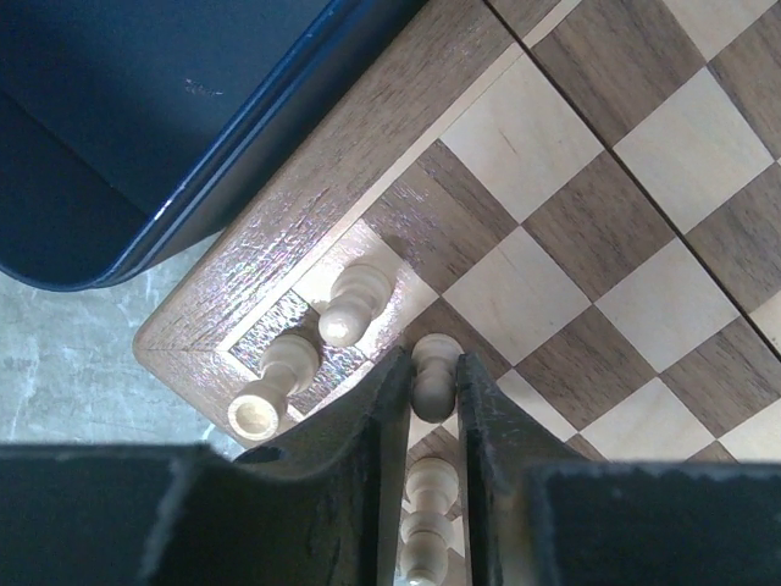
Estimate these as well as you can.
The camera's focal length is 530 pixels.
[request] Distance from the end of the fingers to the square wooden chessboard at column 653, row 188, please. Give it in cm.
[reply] From the end effector fingertips to the square wooden chessboard at column 653, row 188 it is 7.4 centimetres.
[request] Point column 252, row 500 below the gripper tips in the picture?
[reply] Yes.
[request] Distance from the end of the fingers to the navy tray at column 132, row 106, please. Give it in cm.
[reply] From the end effector fingertips to the navy tray at column 132, row 106 it is 11.7 centimetres.
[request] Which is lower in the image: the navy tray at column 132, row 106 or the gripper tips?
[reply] In the image, the gripper tips appear lower than the navy tray at column 132, row 106.
